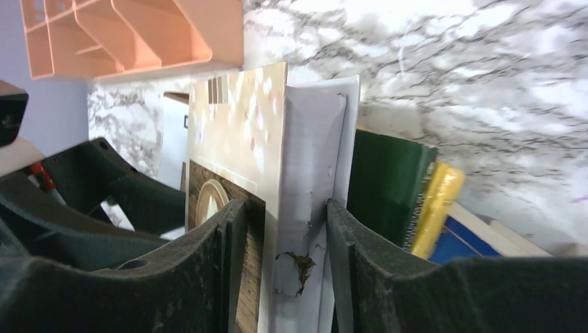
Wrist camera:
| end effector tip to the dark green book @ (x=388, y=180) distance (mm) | 61 |
